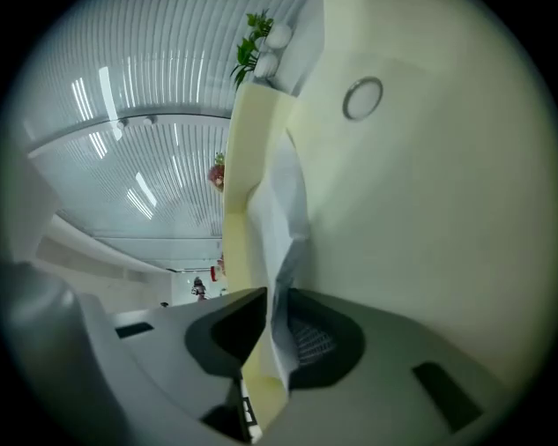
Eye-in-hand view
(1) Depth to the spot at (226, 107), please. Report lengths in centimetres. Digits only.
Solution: 30.0
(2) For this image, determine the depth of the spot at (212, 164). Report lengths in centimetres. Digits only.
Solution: 47.2
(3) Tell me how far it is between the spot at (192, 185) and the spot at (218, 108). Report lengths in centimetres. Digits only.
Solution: 37.1
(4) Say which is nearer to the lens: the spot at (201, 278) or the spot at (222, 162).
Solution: spot at (222, 162)
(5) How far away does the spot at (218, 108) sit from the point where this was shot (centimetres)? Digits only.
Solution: 29.7
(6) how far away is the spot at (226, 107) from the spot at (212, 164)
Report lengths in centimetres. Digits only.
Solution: 23.2
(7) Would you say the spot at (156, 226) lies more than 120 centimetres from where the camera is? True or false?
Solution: false
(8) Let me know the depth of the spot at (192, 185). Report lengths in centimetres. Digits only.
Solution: 54.5
